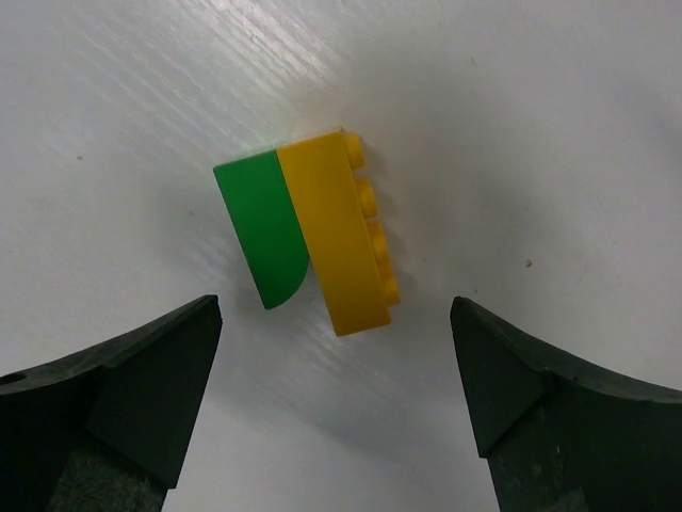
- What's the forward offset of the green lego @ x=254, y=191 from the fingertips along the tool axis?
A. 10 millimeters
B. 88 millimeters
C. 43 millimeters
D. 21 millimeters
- A.
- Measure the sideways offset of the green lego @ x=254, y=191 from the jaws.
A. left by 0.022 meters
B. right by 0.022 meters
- A.
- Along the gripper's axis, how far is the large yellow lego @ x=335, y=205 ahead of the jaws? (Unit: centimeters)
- 0.8 centimeters
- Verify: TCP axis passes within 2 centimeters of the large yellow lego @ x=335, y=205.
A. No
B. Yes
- A.
